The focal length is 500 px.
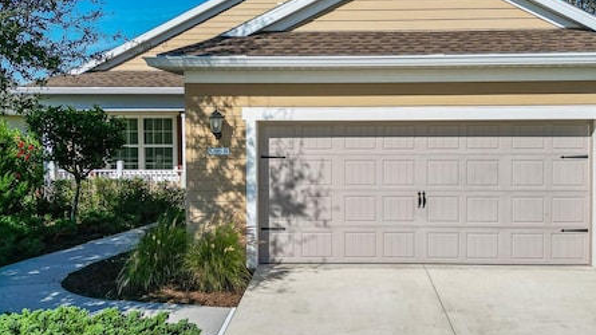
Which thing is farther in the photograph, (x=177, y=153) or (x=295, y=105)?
(x=177, y=153)

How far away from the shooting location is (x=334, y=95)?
7171 mm

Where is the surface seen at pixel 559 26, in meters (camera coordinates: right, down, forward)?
(4.27, -2.31, 7.76)

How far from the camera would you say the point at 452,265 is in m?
7.23

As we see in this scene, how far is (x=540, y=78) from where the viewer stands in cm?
675

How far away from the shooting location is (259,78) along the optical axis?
718 cm

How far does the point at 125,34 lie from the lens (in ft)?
26.1

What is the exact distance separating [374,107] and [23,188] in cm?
795

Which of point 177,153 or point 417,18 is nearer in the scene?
point 417,18

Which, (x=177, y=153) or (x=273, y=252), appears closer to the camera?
(x=273, y=252)

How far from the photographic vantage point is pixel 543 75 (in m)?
6.73

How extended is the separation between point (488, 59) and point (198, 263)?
469 cm

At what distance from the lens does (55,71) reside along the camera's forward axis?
712 centimetres

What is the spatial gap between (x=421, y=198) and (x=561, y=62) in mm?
2707

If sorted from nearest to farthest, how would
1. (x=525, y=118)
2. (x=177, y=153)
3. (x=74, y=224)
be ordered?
1. (x=525, y=118)
2. (x=74, y=224)
3. (x=177, y=153)

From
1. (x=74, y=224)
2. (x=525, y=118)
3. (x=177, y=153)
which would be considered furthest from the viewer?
(x=177, y=153)

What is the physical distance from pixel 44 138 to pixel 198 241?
5566 millimetres

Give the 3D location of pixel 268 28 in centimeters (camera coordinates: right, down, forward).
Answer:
(-47, -227, 815)

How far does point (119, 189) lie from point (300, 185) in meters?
6.34

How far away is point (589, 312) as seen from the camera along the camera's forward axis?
5343mm

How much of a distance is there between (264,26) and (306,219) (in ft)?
10.5

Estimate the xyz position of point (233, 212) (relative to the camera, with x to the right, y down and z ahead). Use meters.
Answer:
(-0.92, 0.65, 7.38)

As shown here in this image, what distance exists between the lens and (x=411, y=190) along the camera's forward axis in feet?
23.9
